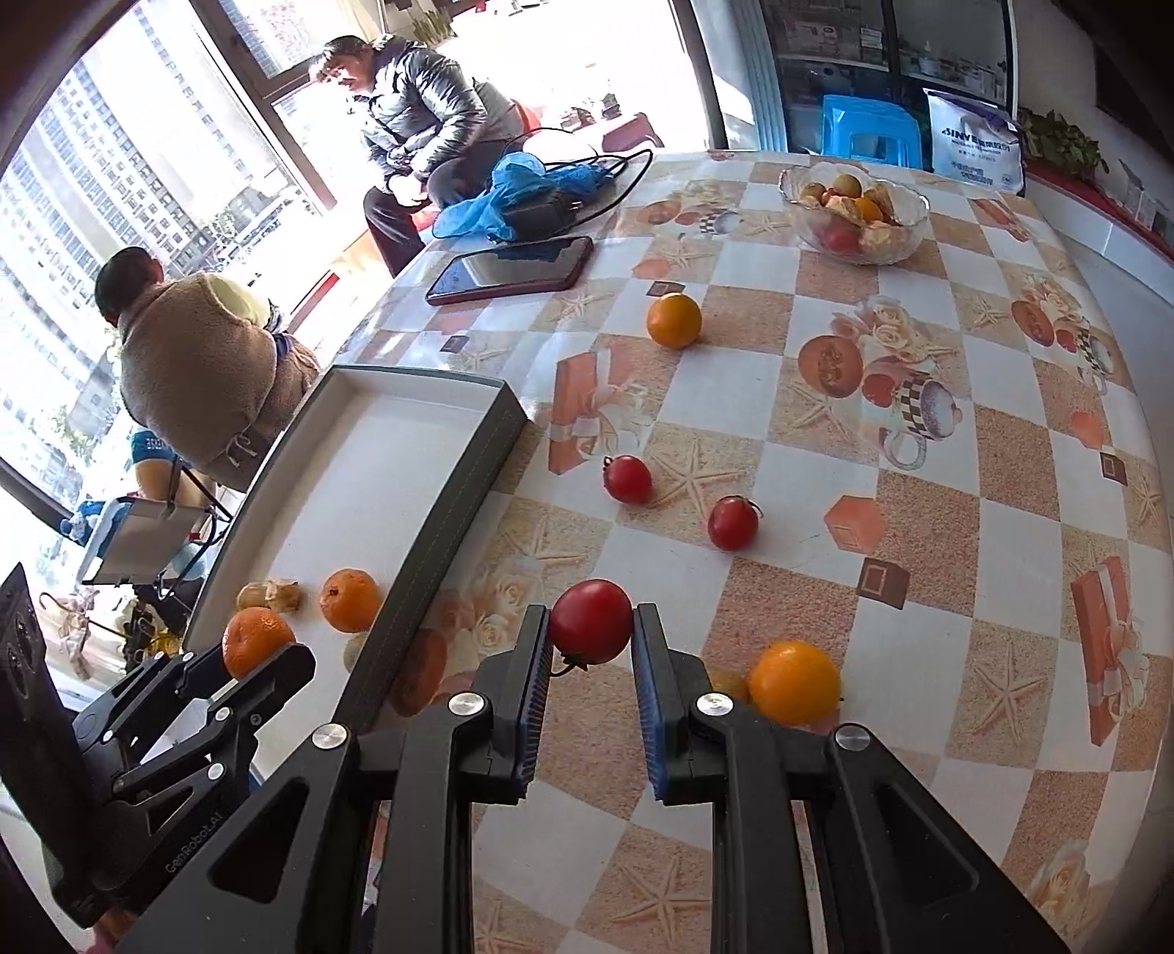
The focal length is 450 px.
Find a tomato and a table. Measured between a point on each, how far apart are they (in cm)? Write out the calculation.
Tomato: at (591, 621), depth ≈ 10.7 cm
Table: at (918, 514), depth ≈ 18.0 cm
Difference across the image ≈ 16.1 cm
Depth difference = 18.0 − 10.7 = 7.3 cm
Total distance = √(difference across the image² + depth difference²) = √(16.1² + 7.3²) = 17.7 cm
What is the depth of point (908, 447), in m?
0.196
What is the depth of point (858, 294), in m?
0.253
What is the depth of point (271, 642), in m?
0.142
